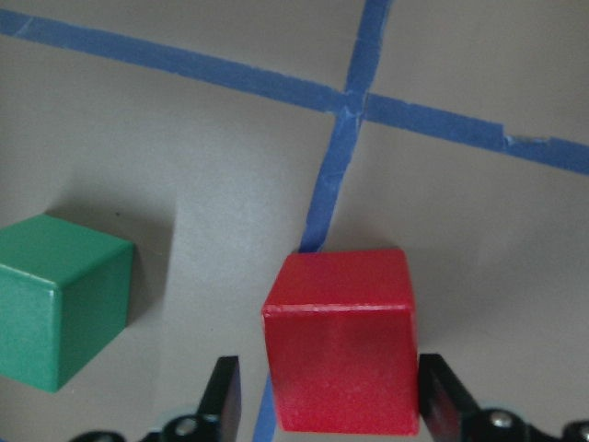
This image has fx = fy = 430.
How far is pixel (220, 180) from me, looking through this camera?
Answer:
178 mm
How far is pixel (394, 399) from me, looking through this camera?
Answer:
135 mm
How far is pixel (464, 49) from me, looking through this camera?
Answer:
147 mm
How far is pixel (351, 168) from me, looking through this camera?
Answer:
167 mm
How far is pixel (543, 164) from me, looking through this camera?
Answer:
154 mm
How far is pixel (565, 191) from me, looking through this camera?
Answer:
155 mm
